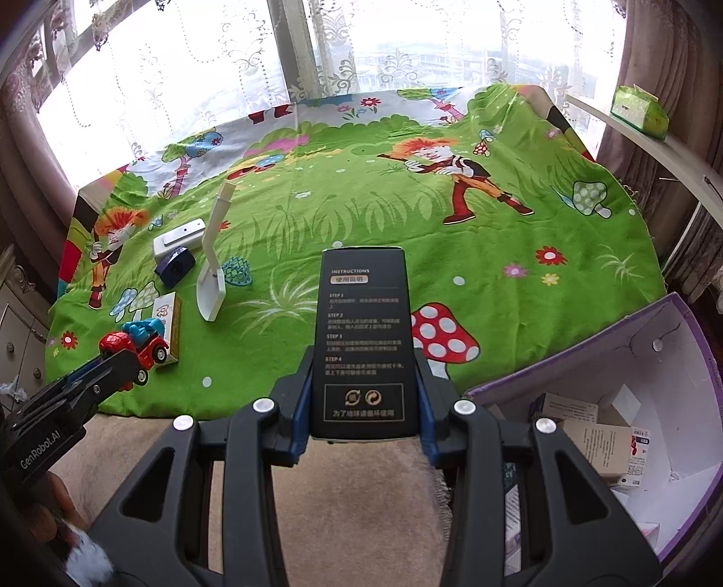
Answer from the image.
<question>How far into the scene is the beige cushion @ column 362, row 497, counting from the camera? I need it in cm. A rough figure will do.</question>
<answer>11 centimeters</answer>
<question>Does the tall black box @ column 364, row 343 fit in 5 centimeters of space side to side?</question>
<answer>yes</answer>
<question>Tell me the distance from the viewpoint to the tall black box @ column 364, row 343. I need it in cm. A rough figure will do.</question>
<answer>10 centimeters</answer>
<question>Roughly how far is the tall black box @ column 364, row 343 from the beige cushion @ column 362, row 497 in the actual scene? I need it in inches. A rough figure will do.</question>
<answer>3 inches</answer>
